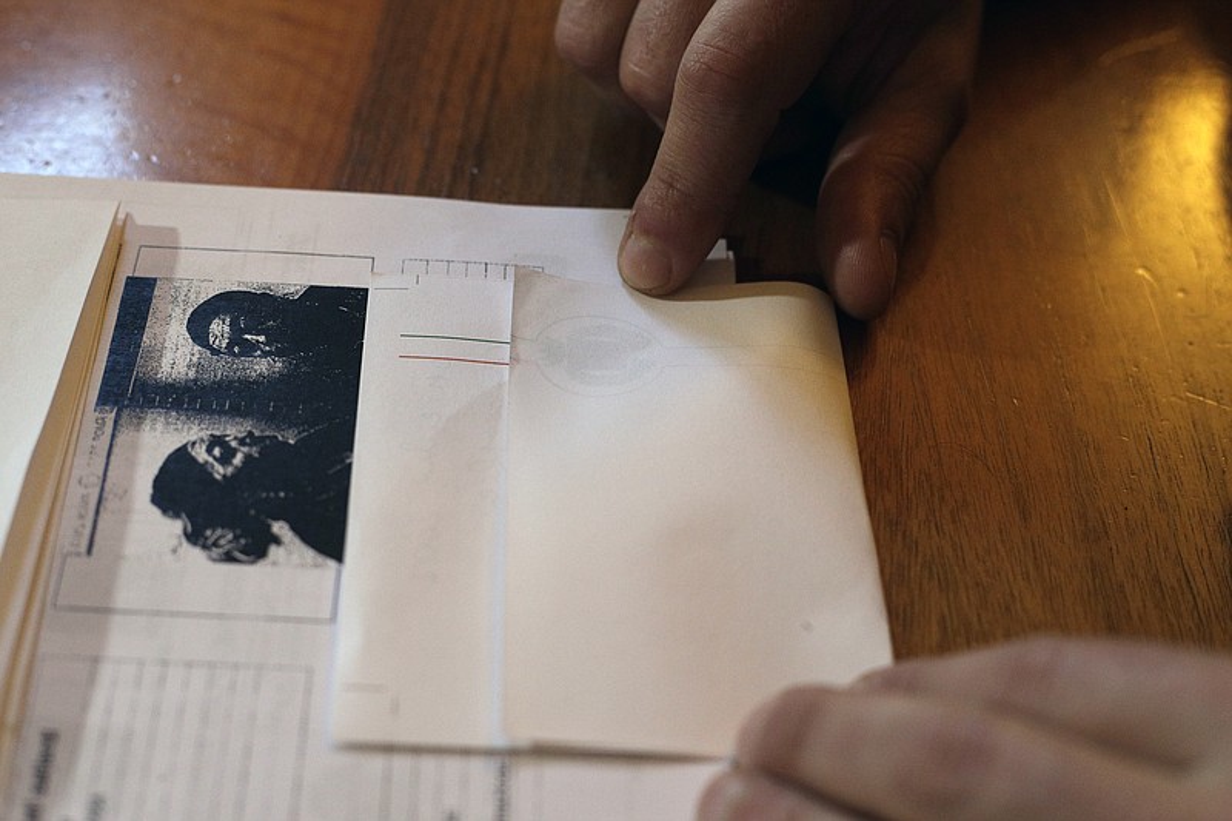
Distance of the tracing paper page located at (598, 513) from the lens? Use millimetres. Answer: 347
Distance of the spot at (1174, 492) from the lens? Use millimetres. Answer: 371
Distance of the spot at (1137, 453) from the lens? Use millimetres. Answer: 377
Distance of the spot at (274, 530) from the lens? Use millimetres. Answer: 346
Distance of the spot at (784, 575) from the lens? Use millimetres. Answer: 344
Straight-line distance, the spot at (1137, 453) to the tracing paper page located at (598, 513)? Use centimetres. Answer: 13.8
